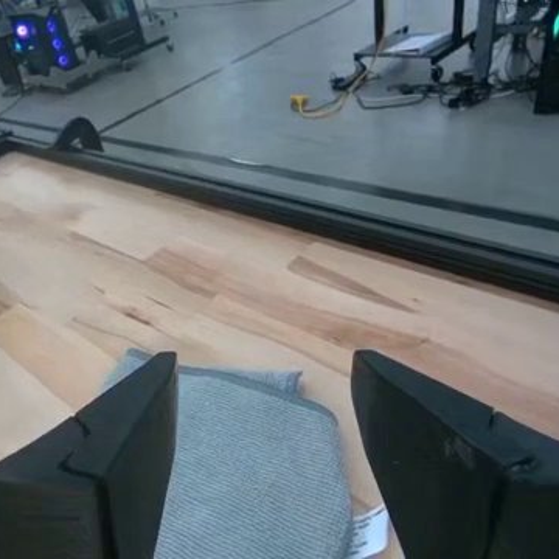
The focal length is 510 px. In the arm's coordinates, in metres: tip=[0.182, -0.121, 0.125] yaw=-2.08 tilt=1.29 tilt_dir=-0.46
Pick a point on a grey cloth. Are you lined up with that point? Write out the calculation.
Grey cloth: at (239, 451)
Spot straight below the gripper: below the image
Offset right in the image: about -0.024 m
Offset up in the image: about 0.074 m
Image right, in the arm's axes = (cos(yaw), sin(yaw)) = (cos(-2.08), sin(-2.08)) = (-0.487, -0.873)
Image up, in the arm's axes = (-sin(yaw), cos(yaw)) = (0.873, -0.487)
Move = offset right * image right + offset up * image up = -0.024 * (-0.487, -0.873) + 0.074 * (0.873, -0.487) = (0.076, -0.015) m
Goal = tip + move = (0.182, -0.121) + (0.076, -0.015) = (0.258, -0.136) m
Distance to move = sqrt(0.076^2 + (-0.015)^2) = 0.077 m
Lined up (within 0.02 m)? 0.077 >= 0.02, so no
